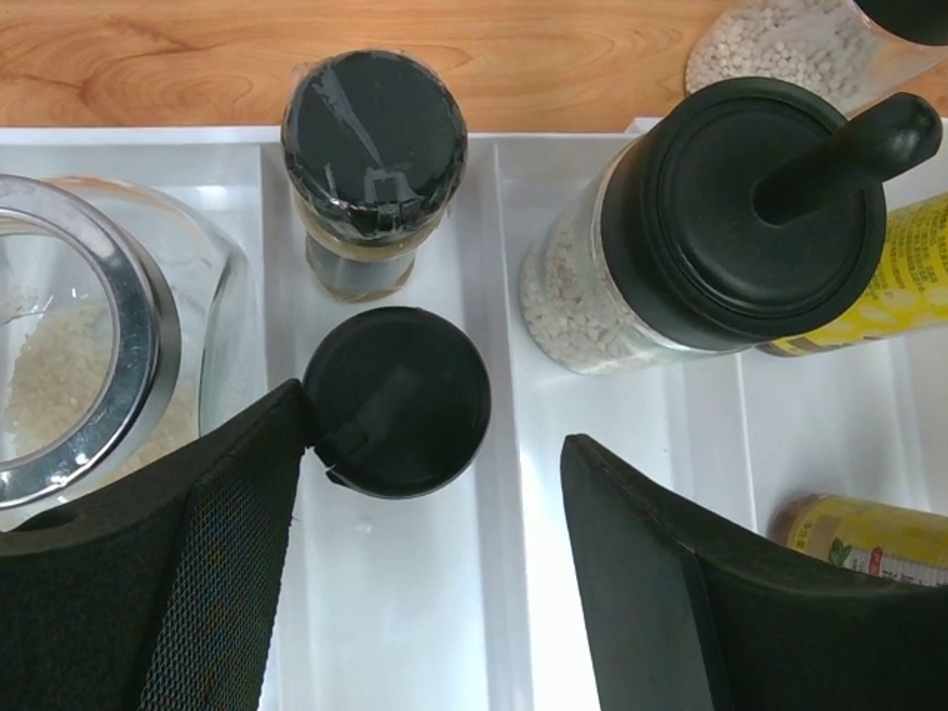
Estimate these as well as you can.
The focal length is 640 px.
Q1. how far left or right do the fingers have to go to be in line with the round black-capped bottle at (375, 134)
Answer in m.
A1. Left: 0.013 metres.

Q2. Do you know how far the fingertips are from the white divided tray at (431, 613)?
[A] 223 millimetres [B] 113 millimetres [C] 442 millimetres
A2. [B] 113 millimetres

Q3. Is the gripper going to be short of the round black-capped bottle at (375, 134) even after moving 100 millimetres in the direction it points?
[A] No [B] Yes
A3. [A] No

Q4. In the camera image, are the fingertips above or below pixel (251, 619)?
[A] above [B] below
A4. [A] above

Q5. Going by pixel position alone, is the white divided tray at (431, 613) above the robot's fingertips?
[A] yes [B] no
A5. [B] no

